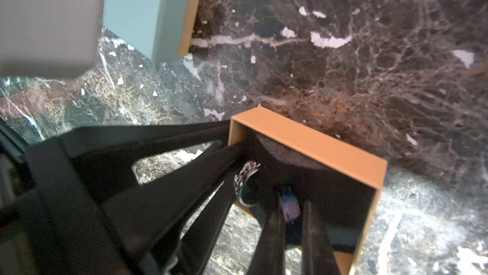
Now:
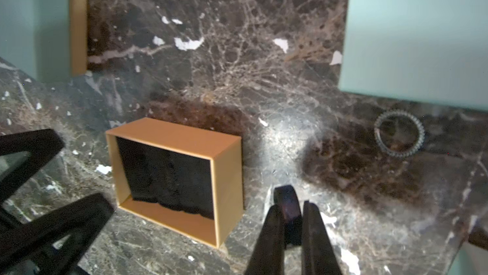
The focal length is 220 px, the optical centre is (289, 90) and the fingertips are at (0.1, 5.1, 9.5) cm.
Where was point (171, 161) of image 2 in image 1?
[301, 170]
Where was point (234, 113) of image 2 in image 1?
[373, 124]
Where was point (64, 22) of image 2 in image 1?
out of view
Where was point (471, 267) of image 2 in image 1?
out of view
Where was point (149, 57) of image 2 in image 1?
[272, 48]
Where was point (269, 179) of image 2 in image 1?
[404, 202]
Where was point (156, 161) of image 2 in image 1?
[276, 164]
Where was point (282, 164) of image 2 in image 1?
[426, 189]
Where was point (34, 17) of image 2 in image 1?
out of view
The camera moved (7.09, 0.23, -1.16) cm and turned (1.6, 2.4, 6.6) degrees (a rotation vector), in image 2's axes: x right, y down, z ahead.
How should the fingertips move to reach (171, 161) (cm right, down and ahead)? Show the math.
Match in image 1: (301, 170)
Lens distortion: small
Without the rotation = (301, 170) rotated by (-1.6, -2.4, -6.6) degrees = (301, 175)
Disparity in x = 301 − 171 = 130 px
Pixels from centre = 301 − 289 = 12 px
Depth = (focal length × move right − pixels from centre × move ahead) / disparity = (220 × 7.09 − 12 × (-1.16)) / 130 = (1559.8 − (-13.92)) / 130 = 1573.72 / 130 = 12.1 cm
Right of the camera ≈ -6.5 cm
Down from the camera ≈ 3.6 cm
Offset = (right, down, depth) − fingertips = (-6.5, 3.6, 12.1) − (0.1, 5.1, 9.5) = (-6.6, -1.5, 2.6) cm
Between the fingers? no
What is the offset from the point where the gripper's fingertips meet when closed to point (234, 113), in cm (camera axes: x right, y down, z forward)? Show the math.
Match in image 1: (373, 124)
Lens distortion: small
Without the rotation = (373, 124) rotated by (-1.6, -2.4, -6.6) degrees = (367, 120)
Disparity in x = 367 − 234 = 133 px
Pixels from centre = 367 − 289 = 78 px
Depth = (focal length × move right − pixels from centre × move ahead) / disparity = (220 × 7.09 − 78 × (-1.16)) / 133 = (1559.8 − (-90.48)) / 133 = 1650.28 / 133 = 12.4 cm
Right of the camera = (x − centre x) × depth / focal length = (234 − 289) × 12.4 / 220 = -3.1 cm
Down from the camera = (y − centre y) × depth / focal length = (113 − 90) × 12.4 / 220 = 1.3 cm
Offset = (right, down, depth) − fingertips = (-3.1, 1.3, 12.4) − (0.1, 5.1, 9.5) = (-3.2, -3.8, 2.9) cm
Between the fingers? no
